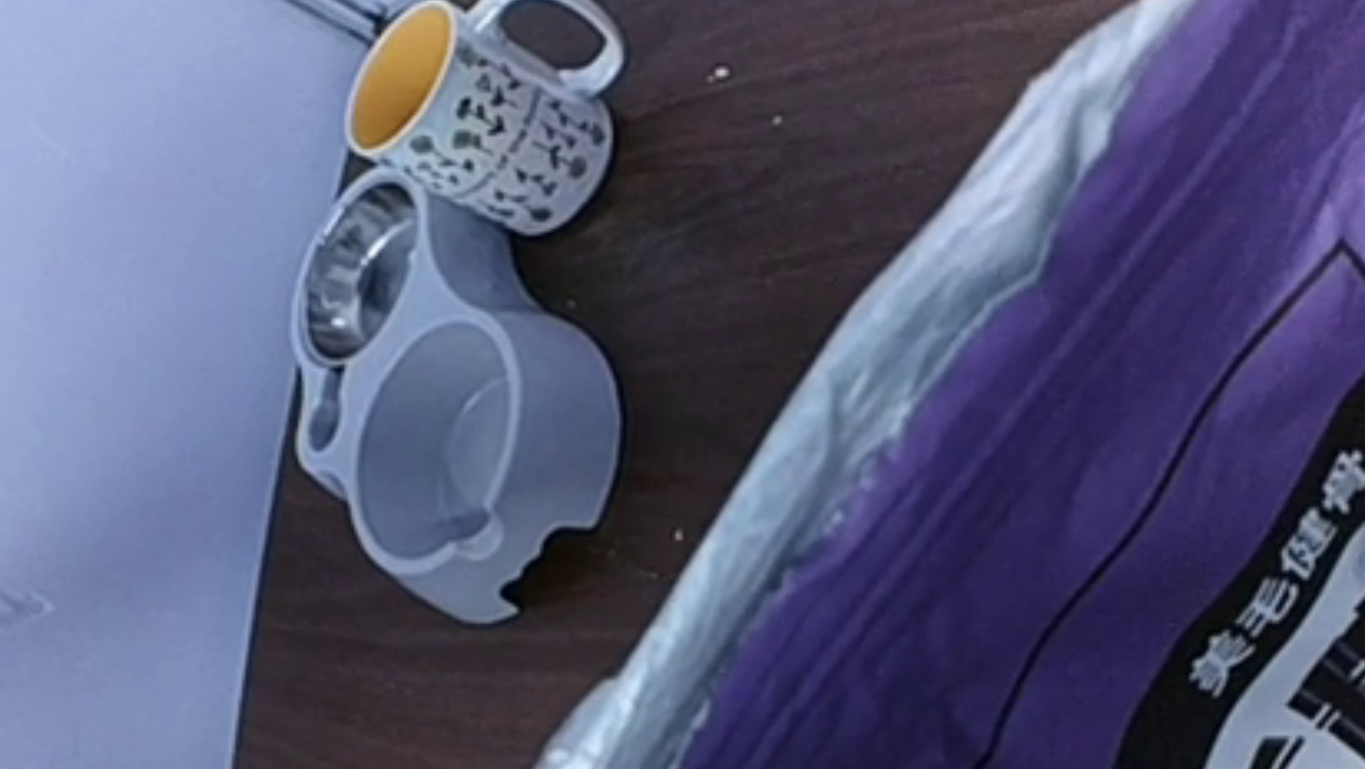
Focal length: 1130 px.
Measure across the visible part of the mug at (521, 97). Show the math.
Real span: about 13.5 cm
Endpoints: (386, 31), (612, 143)
Span in pixels = sqrt((612 - 386)^2 + (143 - 31)^2) = 252 px
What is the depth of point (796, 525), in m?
0.084
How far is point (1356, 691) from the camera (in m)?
0.132
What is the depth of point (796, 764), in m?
0.093
